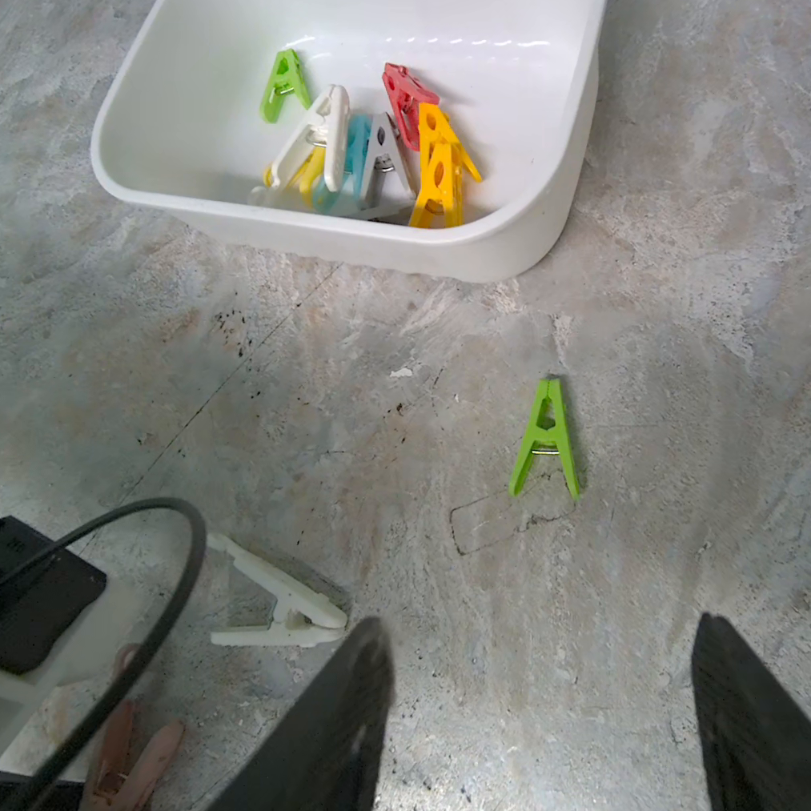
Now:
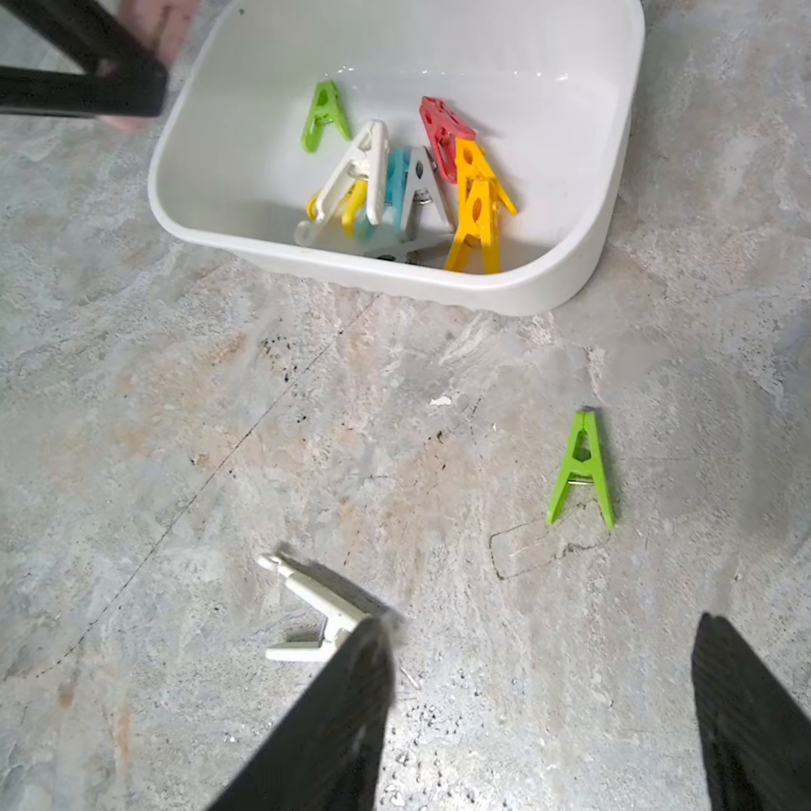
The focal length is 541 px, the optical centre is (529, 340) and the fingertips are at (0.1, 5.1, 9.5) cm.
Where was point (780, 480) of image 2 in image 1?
[750, 445]
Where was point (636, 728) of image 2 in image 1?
[600, 706]
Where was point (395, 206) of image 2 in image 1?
[356, 173]
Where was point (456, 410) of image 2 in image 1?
[417, 381]
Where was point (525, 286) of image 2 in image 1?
[487, 239]
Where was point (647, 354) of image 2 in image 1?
[614, 320]
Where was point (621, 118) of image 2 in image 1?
[584, 71]
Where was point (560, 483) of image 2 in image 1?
[524, 453]
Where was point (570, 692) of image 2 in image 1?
[533, 669]
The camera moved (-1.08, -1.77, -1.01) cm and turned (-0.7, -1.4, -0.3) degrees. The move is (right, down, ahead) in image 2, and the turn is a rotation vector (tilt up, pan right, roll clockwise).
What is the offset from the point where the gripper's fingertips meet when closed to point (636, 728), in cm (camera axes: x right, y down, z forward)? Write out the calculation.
In image 1: (600, 706)
Lens distortion: small, but non-square pixels can throw off triangulation
Depth ≈ 21.5 cm
Right of the camera ≈ 4.2 cm
Down from the camera ≈ 14.4 cm
Offset = (right, down, depth) − fingertips = (4.2, 14.4, 21.5) − (0.1, 5.1, 9.5) = (4.1, 9.3, 12.0) cm
Is that point where the fingertips would close? no
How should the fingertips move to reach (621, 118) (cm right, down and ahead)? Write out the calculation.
In image 1: (584, 71)
Lens distortion: small
Corrected for the turn = (584, 71) rotated by (0.7, 1.4, 0.3) degrees = (599, 62)
Disparity in y = 62 − 118 = -56 px
Pixels from centre = 62 − 340 = -278 px
Depth = (focal length × move down − pixels from centre × move ahead) ÷ disparity = (541 × (-1.77) − (-278) × (-1.01)) ÷ (-56) = (-957.57 − 280.78) ÷ (-56) = -1238.35 ÷ (-56) = 22.1 cm
Right of the camera ≈ 3.8 cm
Down from the camera ≈ -8.5 cm
Offset = (right, down, depth) − fingertips = (3.8, -8.5, 22.1) − (0.1, 5.1, 9.5) = (3.7, -13.6, 12.6) cm
Is that point where the fingertips would close? no
